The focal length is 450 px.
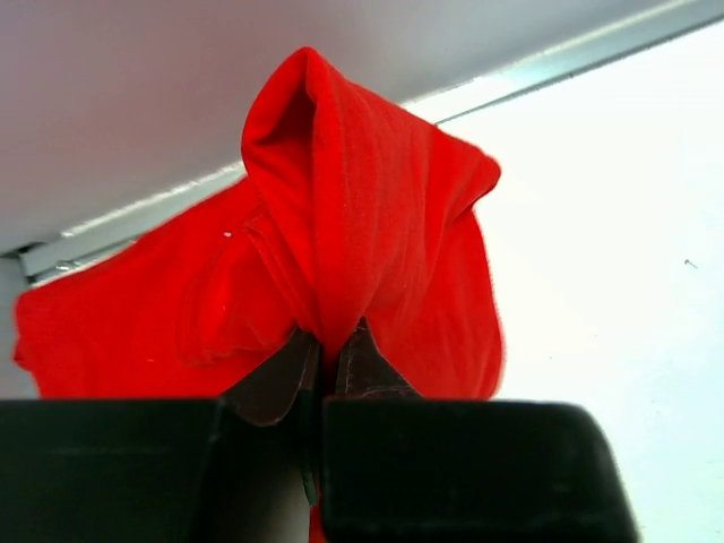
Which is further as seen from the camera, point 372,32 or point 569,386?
point 569,386

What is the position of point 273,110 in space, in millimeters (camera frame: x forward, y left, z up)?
(131, 24, 49)

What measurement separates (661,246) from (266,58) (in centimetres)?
31.2

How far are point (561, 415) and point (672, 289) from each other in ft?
1.21

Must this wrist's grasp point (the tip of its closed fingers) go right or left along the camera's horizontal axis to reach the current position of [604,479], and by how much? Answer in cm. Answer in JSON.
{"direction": "right", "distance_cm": 2.3}

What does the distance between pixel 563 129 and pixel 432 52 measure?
0.12 m

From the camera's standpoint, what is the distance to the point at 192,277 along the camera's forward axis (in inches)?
13.37

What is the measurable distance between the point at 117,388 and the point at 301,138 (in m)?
0.29

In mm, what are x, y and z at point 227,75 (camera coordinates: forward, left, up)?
(265, 75, 120)

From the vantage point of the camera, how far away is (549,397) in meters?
0.33

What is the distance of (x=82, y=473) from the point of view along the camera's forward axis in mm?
31

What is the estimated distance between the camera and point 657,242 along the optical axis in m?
0.33

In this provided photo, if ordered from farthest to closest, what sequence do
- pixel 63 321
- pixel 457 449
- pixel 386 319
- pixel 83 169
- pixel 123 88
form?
pixel 63 321, pixel 83 169, pixel 123 88, pixel 386 319, pixel 457 449

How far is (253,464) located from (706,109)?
1.422 feet

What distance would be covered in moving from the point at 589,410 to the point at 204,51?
349 millimetres

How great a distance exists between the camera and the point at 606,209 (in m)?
0.34

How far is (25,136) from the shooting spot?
25.7 cm

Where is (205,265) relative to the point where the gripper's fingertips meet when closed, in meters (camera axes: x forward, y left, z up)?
(0.187, 0.107, 0.025)

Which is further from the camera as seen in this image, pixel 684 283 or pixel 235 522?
pixel 684 283

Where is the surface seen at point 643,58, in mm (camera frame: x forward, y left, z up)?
(350, -231, 173)

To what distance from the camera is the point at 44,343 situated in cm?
35.5

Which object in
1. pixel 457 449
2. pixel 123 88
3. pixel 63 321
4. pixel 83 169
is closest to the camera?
pixel 457 449

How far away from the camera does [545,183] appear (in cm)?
34.7

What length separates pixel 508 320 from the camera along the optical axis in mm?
339

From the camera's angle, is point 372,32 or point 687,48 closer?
point 372,32

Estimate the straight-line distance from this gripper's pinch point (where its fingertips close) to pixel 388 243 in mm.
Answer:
33

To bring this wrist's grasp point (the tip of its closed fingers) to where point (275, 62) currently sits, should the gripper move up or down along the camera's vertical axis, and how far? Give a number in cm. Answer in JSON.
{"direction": "up", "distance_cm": 14.8}
